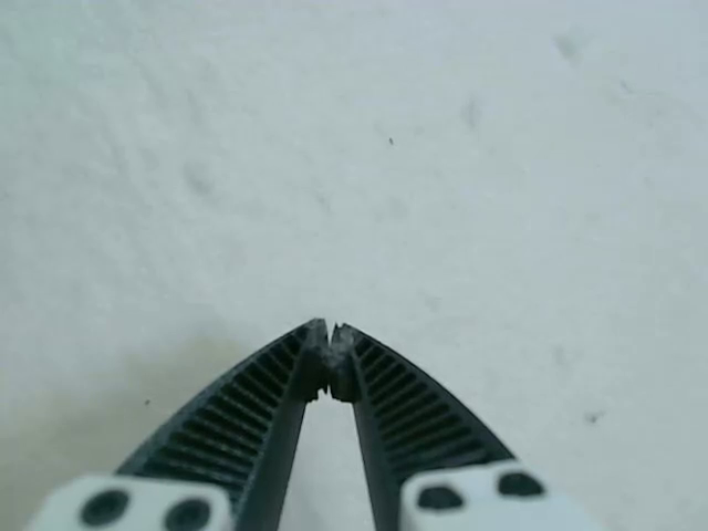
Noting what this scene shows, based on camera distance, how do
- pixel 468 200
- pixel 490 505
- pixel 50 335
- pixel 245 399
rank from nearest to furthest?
pixel 490 505 → pixel 245 399 → pixel 50 335 → pixel 468 200

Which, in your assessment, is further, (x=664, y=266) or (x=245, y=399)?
(x=664, y=266)

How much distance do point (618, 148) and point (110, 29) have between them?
254 mm

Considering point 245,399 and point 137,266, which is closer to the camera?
point 245,399

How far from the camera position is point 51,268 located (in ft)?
0.652

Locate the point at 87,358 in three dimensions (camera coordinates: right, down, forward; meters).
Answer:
(-0.099, 0.039, 0.193)

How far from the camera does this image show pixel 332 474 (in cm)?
20.2

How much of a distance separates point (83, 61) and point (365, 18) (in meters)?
0.133

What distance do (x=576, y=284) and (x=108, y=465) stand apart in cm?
21.5

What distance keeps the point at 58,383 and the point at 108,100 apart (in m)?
0.119

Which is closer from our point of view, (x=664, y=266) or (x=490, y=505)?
(x=490, y=505)

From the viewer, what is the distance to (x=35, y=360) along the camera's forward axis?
7.48 inches

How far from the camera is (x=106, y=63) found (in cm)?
22.2

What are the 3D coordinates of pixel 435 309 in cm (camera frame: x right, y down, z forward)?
(3.9, 2.3, 22.4)

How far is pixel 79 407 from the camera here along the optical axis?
189 mm

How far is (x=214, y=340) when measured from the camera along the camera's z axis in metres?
0.204

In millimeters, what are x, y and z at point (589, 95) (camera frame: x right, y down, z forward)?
(128, -86, 267)

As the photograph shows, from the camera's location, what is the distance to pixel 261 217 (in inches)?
8.61

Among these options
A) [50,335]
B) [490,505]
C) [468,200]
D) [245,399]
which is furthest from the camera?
[468,200]

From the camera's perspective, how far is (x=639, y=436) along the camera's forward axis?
231 millimetres

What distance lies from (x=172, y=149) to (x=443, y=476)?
7.27 inches

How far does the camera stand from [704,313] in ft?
0.826

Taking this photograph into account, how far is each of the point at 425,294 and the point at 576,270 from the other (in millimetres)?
78
